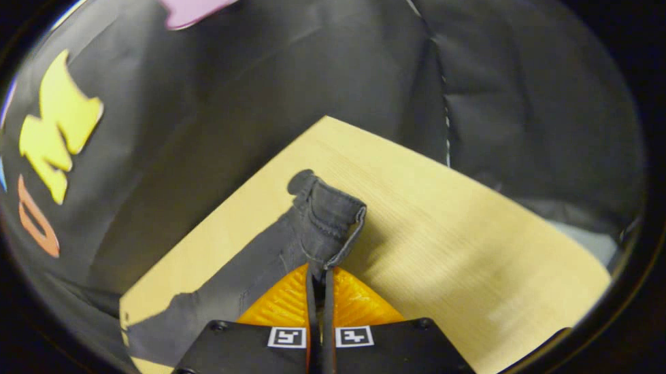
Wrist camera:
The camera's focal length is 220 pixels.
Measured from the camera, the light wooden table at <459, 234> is 15.6 centimetres away.
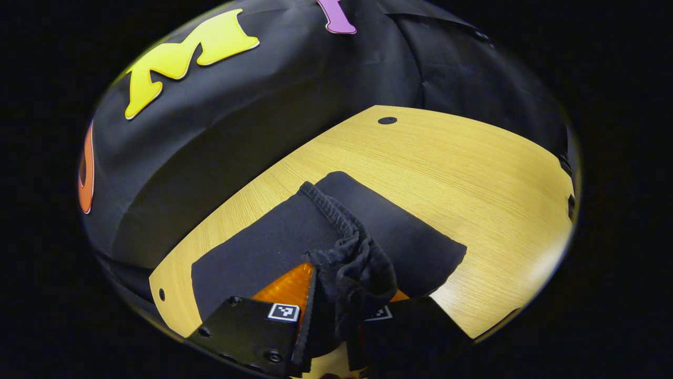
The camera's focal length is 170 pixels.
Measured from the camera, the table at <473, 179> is 19.8 centimetres away.
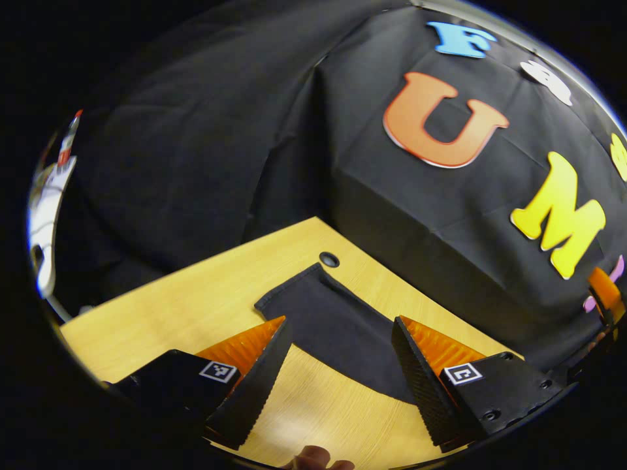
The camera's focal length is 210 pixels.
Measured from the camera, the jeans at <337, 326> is 37.3 centimetres away.
